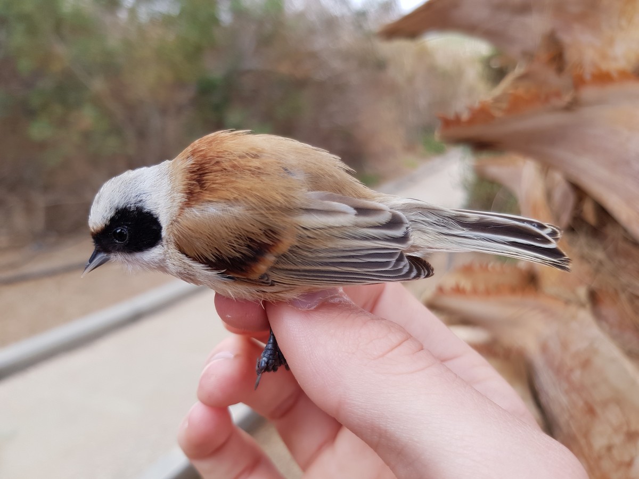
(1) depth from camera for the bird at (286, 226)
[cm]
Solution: 9.5 cm or so.
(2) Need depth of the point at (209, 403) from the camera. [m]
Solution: Roughly 0.109 m from the viewpoint.
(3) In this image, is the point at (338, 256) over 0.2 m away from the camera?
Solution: No.
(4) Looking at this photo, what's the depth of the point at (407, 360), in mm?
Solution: 86 mm, roughly.
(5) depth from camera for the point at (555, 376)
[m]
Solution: I'd estimate 0.114 m.
